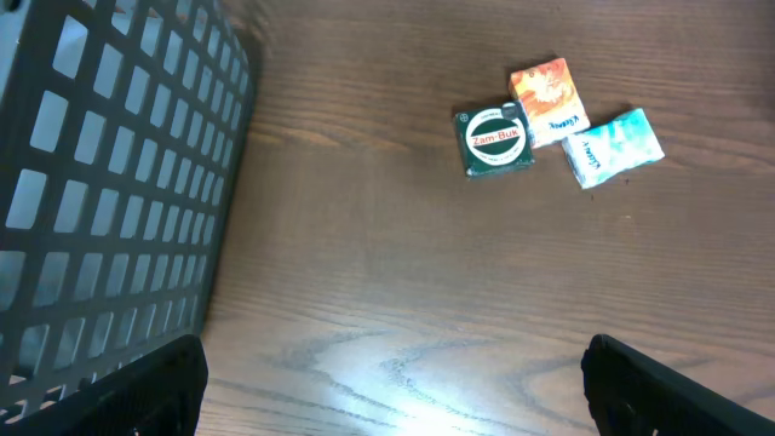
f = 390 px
Q: If I wanted my jaws lined up with the orange packet near (541, 86), how far would I slide sideways (inches)?
A: Right 5.6 inches.
Q: Are the gripper and the green box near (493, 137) aligned to within 2 inches? Answer yes or no.
A: No.
Q: I want to know the distance between the gripper fingertips and the teal packet near (614, 147). I need it in inches.
A: ~13.5 inches.
Q: Find how much the orange packet near (541, 86) is above or below the end effector axis, per the wrist camera. I need it in inches.
A: Up 0.8 inches.
Q: Forward gap along the tool axis between gripper tips and the orange packet near (541, 86) (inches)?
A: ~12.5 inches.
Q: Teleop check — nudging the hand 20 inches forward, would it still be short of the green box? Answer yes or no.
A: No.
